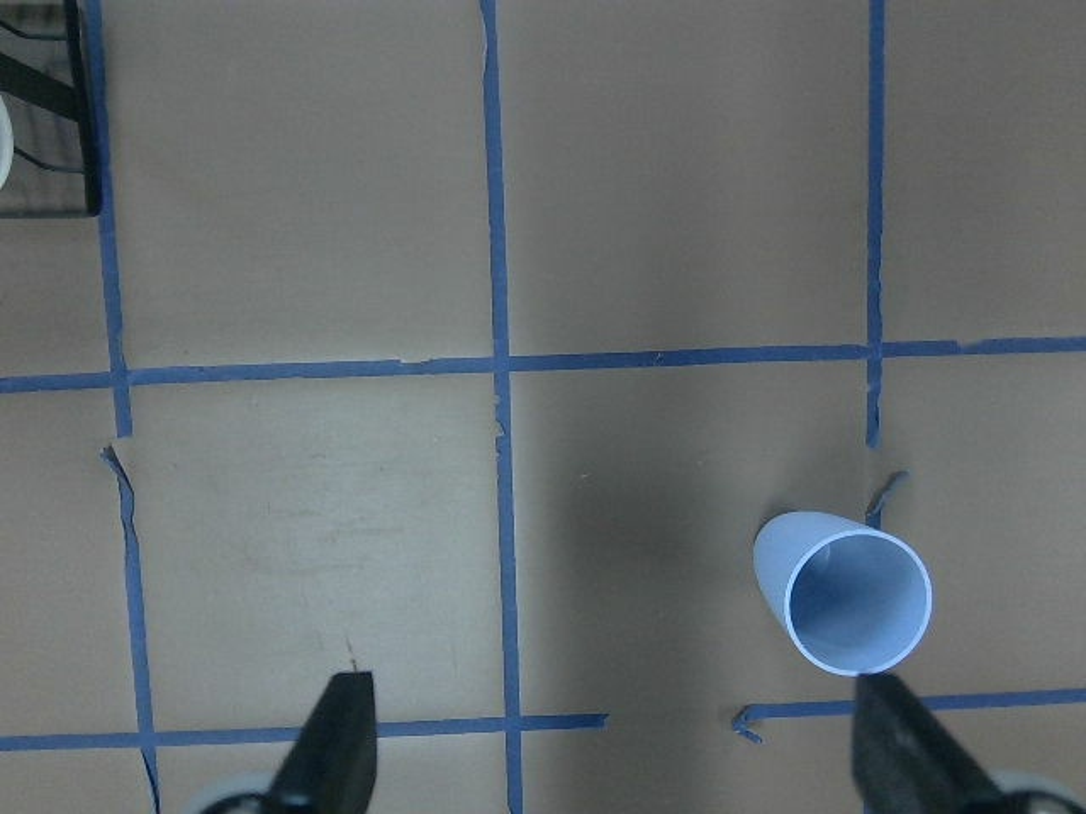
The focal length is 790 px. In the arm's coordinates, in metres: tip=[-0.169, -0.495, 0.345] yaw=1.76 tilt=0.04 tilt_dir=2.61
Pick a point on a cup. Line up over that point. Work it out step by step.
Cup: pixel (842, 584)
Where the gripper would land: (554, 456)
Offset right in the image: about 0.181 m
Offset up in the image: about -0.082 m
Image right, in the arm's axes = (cos(yaw), sin(yaw)) = (cos(1.76), sin(1.76)) = (-0.188, 0.982)
Image up, in the arm's axes = (-sin(yaw), cos(yaw)) = (-0.982, -0.188)
Move = offset right * image right + offset up * image up = 0.181 * (-0.188, 0.982) + (-0.082) * (-0.982, -0.188) = (0.046, 0.193) m
Target = tip + move = (-0.169, -0.495) + (0.046, 0.193) = (-0.123, -0.302) m
Length of the move = sqrt(0.046^2 + 0.193^2) = 0.198 m
Lined up before moving (within 0.02 m)? 0.198 >= 0.02, so no
